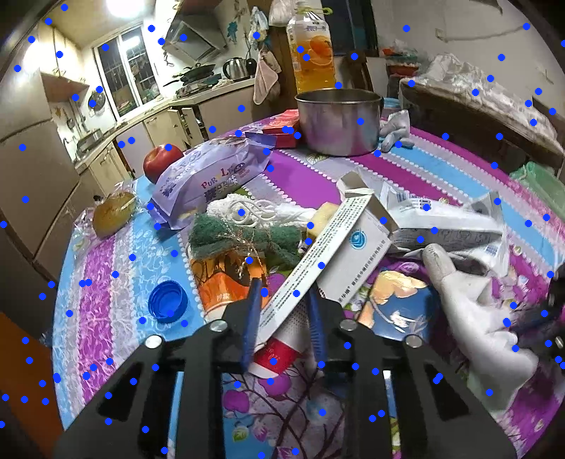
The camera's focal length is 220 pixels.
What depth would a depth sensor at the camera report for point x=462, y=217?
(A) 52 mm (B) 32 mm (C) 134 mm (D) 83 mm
(C) 134 mm
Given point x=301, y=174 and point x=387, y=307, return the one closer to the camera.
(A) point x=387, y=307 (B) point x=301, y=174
(A) point x=387, y=307
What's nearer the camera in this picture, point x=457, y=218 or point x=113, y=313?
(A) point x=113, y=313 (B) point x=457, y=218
(B) point x=457, y=218
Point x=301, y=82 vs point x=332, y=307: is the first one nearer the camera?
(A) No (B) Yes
(A) No
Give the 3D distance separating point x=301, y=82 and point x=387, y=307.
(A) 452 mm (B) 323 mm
(A) 452 mm
